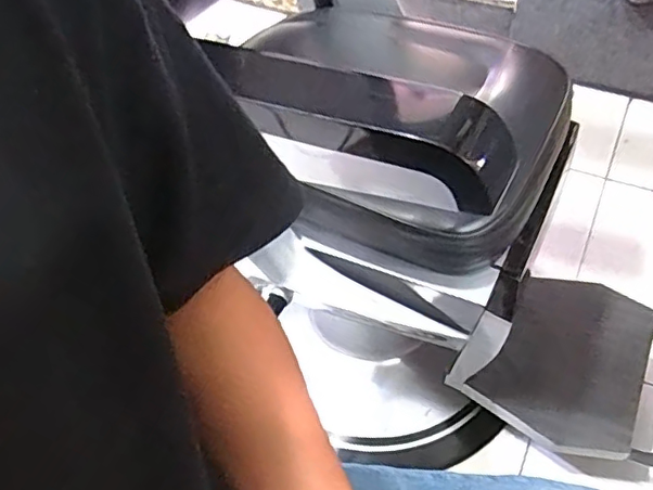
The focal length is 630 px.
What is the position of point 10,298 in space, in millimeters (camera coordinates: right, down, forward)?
(-104, 19, 223)

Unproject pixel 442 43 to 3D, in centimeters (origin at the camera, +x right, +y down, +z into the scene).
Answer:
(17.6, -30.0, 95.7)

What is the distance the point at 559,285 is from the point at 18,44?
109.7cm

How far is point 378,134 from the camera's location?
1.713ft

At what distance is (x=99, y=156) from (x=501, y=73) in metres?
0.76

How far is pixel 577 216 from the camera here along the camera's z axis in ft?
5.06

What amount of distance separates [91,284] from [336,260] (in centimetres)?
56.7

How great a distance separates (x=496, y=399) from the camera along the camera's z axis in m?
1.02

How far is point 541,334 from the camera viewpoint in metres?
1.09

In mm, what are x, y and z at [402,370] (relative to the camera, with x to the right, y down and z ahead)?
(146, 236, 1162)

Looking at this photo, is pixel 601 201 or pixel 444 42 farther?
pixel 601 201

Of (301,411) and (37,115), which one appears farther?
(301,411)

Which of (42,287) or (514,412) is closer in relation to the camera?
(42,287)

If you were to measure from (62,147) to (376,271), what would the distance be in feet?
1.91

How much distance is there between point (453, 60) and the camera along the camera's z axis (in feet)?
3.06

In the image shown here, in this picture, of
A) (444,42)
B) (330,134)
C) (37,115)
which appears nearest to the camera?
(37,115)

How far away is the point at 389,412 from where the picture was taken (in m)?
1.17

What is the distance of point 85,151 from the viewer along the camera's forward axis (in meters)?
0.24

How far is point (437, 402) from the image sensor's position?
1145 mm

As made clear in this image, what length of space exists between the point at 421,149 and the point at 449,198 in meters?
0.05

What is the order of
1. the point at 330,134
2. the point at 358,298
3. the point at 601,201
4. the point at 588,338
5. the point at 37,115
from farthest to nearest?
the point at 601,201 > the point at 588,338 > the point at 358,298 > the point at 330,134 > the point at 37,115

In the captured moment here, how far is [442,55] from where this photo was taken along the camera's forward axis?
94.5 cm

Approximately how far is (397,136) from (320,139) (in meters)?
0.08
